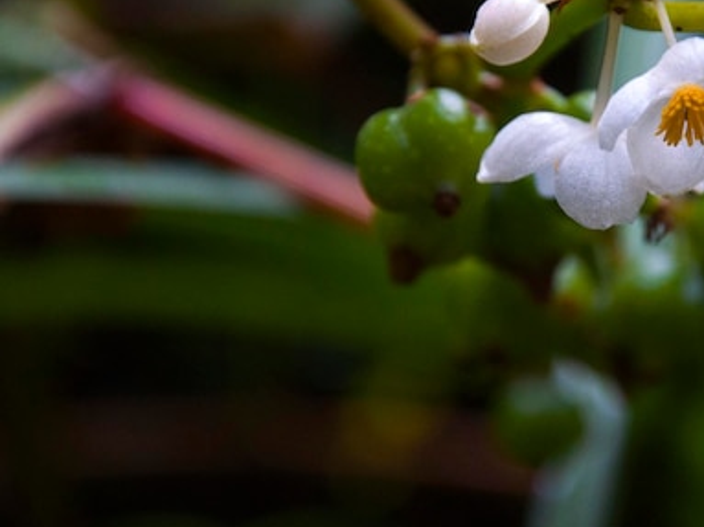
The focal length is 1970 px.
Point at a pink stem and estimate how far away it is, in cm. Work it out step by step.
Location: (241, 145)
Opposite edges: (113, 83), (372, 206)
Apparent span = sqrt((372 - 113)^2 + (206 - 83)^2) = 287 px
Actual span: about 2.9 cm
Distance = focal length * actual span / apparent span = 1970 * 2.9 / 287 = 19.9 cm
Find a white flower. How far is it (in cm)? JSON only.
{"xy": [693, 116], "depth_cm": 13.7}
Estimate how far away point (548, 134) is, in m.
0.14
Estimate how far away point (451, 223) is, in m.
0.15
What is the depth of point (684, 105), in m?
0.14
